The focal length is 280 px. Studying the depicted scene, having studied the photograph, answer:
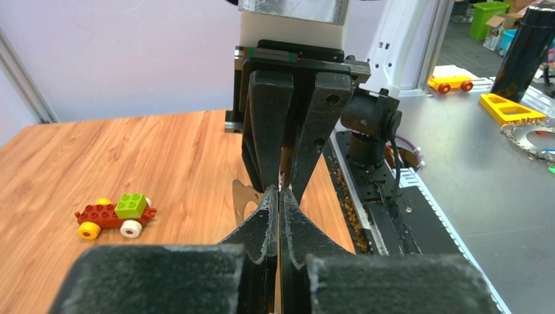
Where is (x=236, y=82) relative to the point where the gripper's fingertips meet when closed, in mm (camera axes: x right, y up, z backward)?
(-26, 63, -20)

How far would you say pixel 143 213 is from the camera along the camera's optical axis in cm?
42.4

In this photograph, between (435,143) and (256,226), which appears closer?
(256,226)

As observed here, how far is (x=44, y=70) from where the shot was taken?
2.253ft

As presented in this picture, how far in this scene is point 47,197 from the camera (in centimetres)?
49.5

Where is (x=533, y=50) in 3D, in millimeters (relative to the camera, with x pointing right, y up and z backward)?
(557, 243, -623)

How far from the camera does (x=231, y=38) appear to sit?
0.673 meters

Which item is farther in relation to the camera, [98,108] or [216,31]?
[98,108]

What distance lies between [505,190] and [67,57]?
0.959 meters

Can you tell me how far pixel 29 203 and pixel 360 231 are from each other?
560 millimetres

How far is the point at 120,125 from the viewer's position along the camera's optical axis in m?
0.681

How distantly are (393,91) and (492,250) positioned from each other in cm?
25.8

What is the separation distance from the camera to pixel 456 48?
3.352 metres

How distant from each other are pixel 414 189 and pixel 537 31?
0.483m

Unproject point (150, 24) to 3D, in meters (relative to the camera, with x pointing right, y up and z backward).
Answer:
(-0.301, 0.309, -0.642)

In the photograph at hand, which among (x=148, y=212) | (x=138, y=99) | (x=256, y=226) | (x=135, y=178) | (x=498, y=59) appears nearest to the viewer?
(x=256, y=226)

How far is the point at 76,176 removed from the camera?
53.8cm

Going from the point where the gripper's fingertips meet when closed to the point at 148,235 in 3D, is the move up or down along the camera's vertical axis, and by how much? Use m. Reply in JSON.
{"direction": "down", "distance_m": 0.097}

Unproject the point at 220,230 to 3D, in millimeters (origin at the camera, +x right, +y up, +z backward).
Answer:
(-94, -107, -426)

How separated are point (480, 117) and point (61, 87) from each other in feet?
3.363

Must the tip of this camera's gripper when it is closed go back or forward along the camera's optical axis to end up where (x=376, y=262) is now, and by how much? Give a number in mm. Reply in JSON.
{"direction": "back", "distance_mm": 116}

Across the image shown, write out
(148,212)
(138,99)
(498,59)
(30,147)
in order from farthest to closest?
(498,59) → (138,99) → (30,147) → (148,212)

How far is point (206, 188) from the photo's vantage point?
19.59 inches

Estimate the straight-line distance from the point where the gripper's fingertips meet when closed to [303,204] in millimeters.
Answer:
319

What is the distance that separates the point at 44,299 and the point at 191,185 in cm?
24.3

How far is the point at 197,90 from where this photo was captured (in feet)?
2.449

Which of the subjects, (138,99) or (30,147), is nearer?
(30,147)
